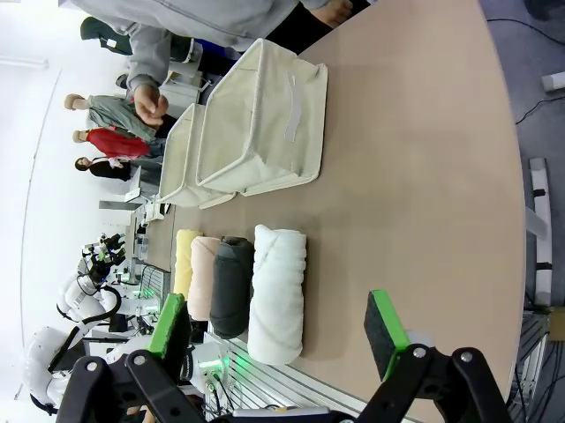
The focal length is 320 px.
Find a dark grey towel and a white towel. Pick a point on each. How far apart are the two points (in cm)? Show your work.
Dark grey towel: at (234, 257), depth ≈ 61.4 cm
White towel: at (277, 301), depth ≈ 46.1 cm
Gap in the image plane ≈ 9.8 cm
Depth gap = 61.4 - 46.1 = 15.3 cm
Distance = sqrt(gap in the image plane^2 + depth gap^2) = sqrt(9.8^2 + 15.3^2) = 18.2 cm
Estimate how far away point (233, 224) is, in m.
0.768
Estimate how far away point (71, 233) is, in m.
3.969
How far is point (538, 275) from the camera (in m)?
0.820
